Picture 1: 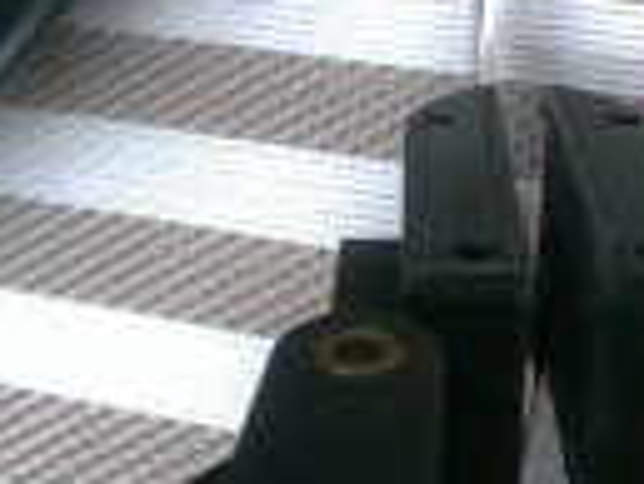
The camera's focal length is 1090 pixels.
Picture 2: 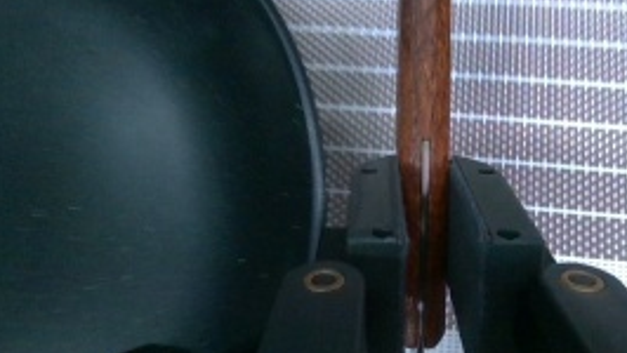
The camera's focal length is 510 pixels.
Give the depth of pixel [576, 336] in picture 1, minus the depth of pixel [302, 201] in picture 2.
-3.7 cm.
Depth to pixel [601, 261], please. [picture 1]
7.5 cm.
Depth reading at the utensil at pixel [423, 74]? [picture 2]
9.2 cm.
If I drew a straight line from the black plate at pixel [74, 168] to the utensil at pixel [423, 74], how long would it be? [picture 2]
10.5 cm.
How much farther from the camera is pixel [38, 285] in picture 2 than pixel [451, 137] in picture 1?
5.3 cm.
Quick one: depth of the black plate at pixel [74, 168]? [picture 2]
15.0 cm.
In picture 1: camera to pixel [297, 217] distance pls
13.0 cm.
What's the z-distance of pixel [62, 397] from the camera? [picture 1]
13.6 cm.
